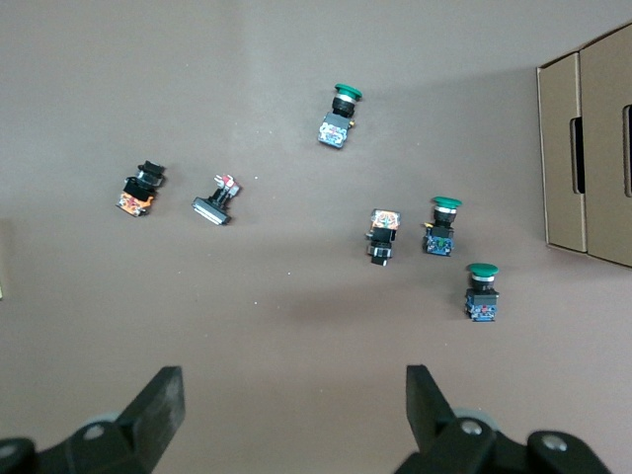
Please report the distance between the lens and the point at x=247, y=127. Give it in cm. around 53.0 cm
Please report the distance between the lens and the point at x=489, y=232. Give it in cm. around 54.0 cm
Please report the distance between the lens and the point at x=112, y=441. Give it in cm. around 10.4 cm
